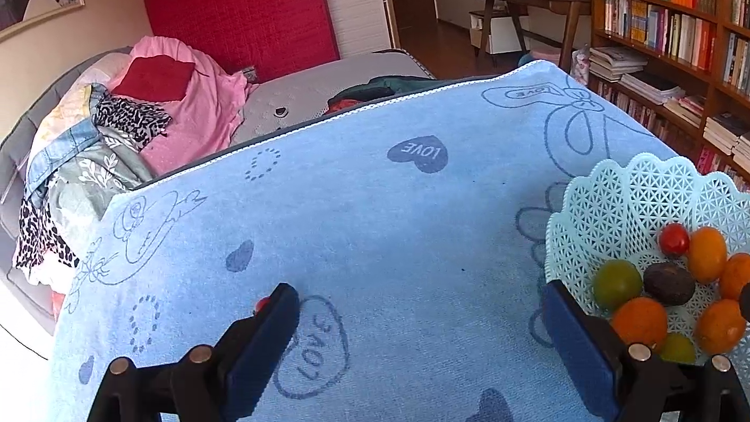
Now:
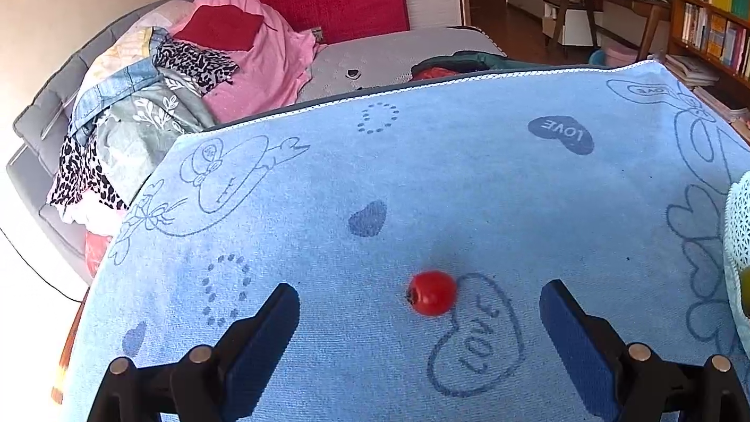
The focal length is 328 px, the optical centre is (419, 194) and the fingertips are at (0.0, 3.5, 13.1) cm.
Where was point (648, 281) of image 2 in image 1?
[484, 290]
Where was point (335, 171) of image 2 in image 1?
[221, 218]
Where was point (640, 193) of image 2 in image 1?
[487, 201]
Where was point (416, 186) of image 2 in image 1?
[278, 224]
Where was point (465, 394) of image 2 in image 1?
[301, 397]
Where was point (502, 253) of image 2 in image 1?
[340, 276]
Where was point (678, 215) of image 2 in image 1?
[532, 217]
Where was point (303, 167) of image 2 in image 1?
[198, 217]
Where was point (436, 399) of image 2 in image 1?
[279, 400]
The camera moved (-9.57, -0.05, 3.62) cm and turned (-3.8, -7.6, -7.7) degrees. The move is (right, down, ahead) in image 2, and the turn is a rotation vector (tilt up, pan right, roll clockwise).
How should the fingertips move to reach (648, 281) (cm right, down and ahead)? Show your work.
Match in image 1: (484, 290)
Lens distortion: too large to triangulate
Estimated depth ≈ 18.5 cm
Right of the camera ≈ 16.2 cm
Down from the camera ≈ 6.1 cm
From the fingertips = (right, down, depth) - fingertips = (16.2, 6.1, 18.5) - (0.0, 3.5, 13.1) = (16.2, 2.6, 5.4) cm
Would closing now pinch that exact spot? no
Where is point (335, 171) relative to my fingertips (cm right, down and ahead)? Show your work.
Match in image 1: (221, 218)
Lens distortion: too large to triangulate
Estimated depth ≈ 30.6 cm
Right of the camera ≈ -8.1 cm
Down from the camera ≈ -2.2 cm
From the fingertips = (right, down, depth) - fingertips = (-8.1, -2.2, 30.6) - (0.0, 3.5, 13.1) = (-8.1, -5.7, 17.5) cm
Would closing now pinch that exact spot? no
